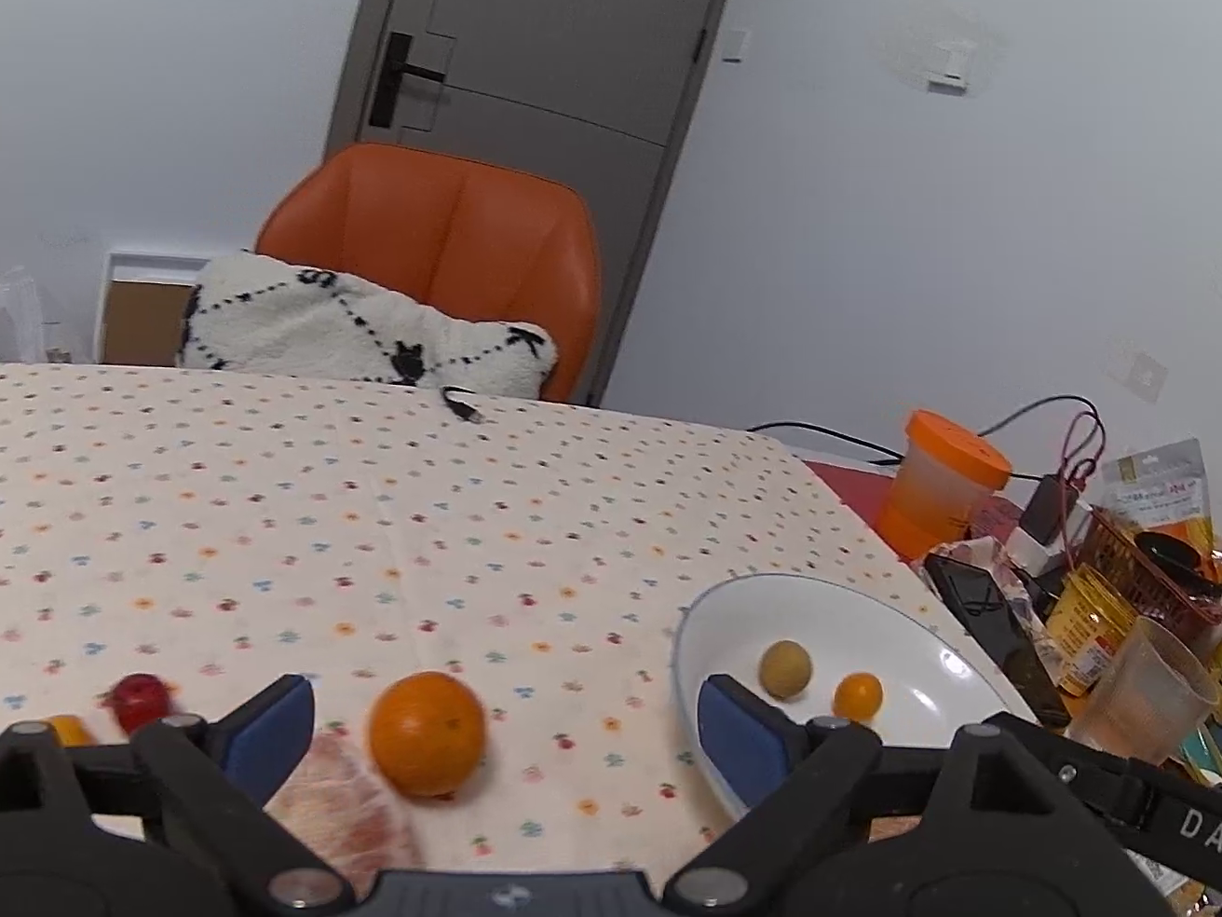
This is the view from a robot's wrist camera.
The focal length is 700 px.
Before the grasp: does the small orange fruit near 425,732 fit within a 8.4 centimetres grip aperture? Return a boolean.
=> True
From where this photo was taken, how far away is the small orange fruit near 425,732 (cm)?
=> That's 21.6 centimetres.
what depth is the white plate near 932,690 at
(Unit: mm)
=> It's roughly 318 millimetres from the lens.
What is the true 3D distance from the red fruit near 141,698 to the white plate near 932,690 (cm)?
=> 37.3 centimetres
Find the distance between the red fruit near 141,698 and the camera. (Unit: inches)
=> It's 8.2 inches away.
